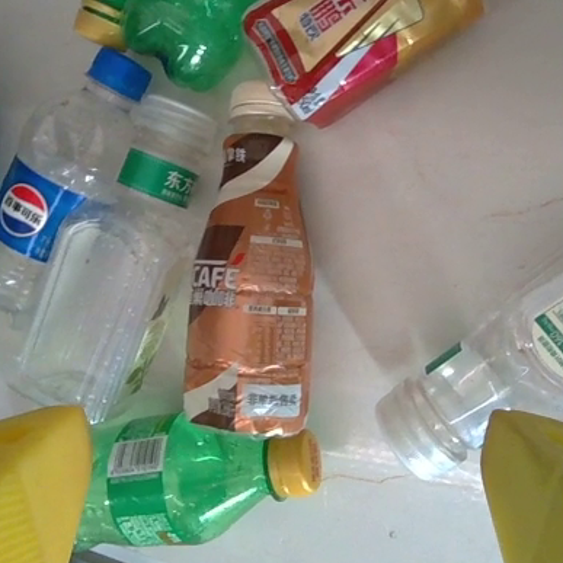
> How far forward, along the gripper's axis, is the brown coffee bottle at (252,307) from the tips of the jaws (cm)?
13.7 cm
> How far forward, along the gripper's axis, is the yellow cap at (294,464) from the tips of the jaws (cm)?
11.3 cm
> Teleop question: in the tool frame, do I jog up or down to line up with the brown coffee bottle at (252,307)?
down
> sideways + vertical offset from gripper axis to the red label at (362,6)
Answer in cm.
right 3.0 cm, up 5.1 cm
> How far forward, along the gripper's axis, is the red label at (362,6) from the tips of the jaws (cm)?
17.7 cm
